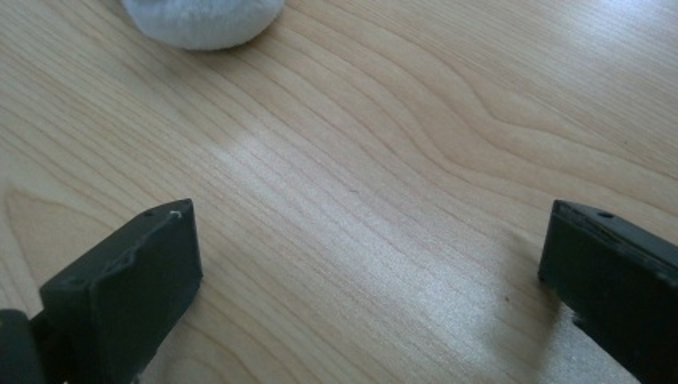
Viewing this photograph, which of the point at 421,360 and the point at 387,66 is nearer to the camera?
the point at 421,360

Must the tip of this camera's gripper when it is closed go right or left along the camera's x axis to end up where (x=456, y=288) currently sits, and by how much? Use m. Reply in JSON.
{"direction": "right", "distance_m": 0.024}

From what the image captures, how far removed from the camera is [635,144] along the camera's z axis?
117 millimetres

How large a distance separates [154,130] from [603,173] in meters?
0.152

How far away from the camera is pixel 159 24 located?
10.9 cm

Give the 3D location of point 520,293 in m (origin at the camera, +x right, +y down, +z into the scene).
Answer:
(0.051, 0.028, 0.096)

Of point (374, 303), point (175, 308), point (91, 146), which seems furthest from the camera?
point (91, 146)

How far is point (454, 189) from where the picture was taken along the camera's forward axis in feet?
0.360

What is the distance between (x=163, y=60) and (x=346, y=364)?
0.419 feet

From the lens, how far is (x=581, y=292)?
74 mm

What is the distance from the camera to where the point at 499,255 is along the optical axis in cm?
10.1

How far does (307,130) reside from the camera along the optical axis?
12.0 cm

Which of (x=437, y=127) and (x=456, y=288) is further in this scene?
(x=437, y=127)

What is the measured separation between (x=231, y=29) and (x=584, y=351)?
0.142 meters

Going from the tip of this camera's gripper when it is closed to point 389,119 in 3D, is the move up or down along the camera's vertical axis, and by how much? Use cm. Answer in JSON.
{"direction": "up", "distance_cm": 3.4}

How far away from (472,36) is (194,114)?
0.113 meters

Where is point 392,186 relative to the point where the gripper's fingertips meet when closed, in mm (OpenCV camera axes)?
(8, -10, -2)

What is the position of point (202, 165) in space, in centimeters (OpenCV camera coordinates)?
(-4.5, -0.9, 11.4)

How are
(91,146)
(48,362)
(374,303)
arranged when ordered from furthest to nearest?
(91,146), (374,303), (48,362)

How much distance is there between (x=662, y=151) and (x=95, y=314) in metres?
0.163

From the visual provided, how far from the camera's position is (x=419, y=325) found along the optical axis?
3.64 inches

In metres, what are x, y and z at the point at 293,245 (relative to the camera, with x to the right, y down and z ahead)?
(-0.013, 0.015, 0.102)

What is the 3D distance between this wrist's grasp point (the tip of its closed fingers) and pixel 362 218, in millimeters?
7

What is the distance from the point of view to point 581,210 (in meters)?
0.076

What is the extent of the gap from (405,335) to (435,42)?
110mm

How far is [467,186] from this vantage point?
4.34 inches

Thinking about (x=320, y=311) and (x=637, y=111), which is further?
(x=637, y=111)
